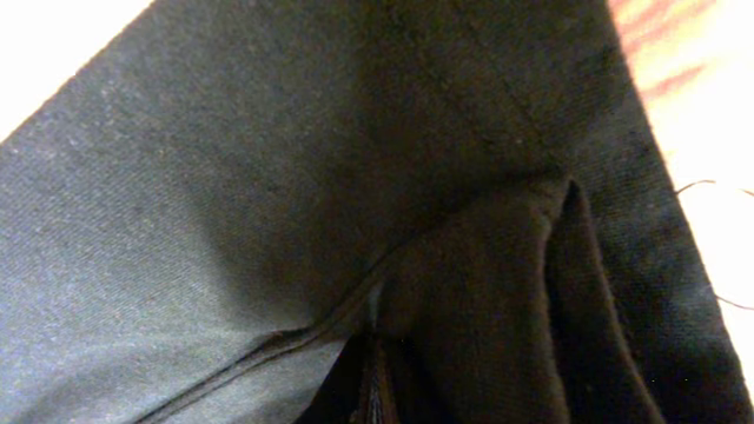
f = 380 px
The dark cloth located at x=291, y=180 is at a depth of 3 inches.
